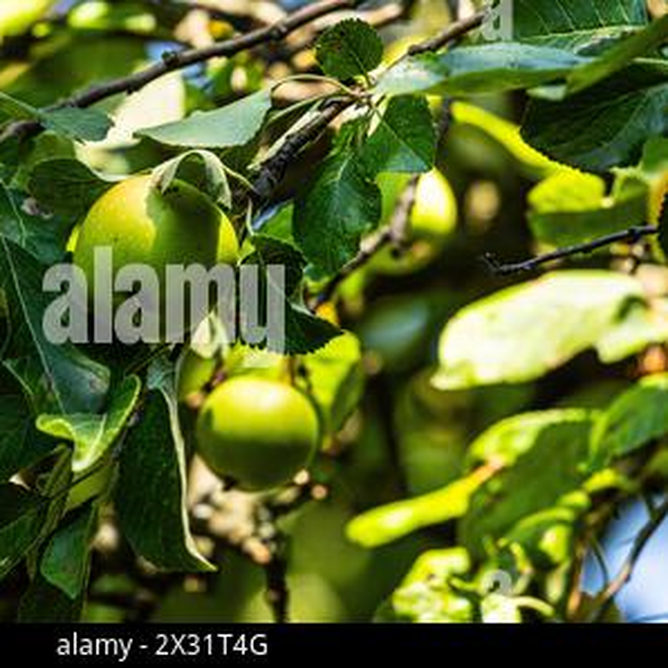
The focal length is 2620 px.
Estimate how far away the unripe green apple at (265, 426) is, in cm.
117.7
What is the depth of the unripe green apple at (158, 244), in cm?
83.4
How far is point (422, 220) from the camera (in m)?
1.402
